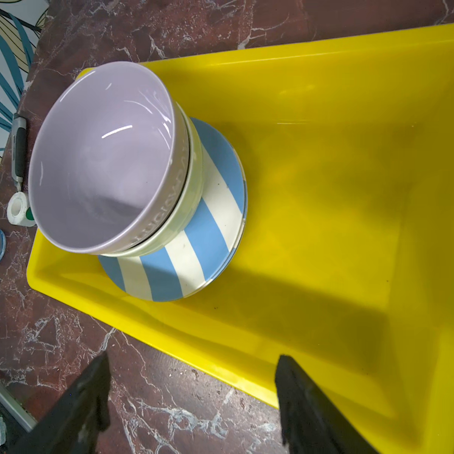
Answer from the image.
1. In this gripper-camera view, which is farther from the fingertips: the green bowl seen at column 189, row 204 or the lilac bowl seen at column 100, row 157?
lilac bowl
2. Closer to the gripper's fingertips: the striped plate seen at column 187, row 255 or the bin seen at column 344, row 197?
striped plate
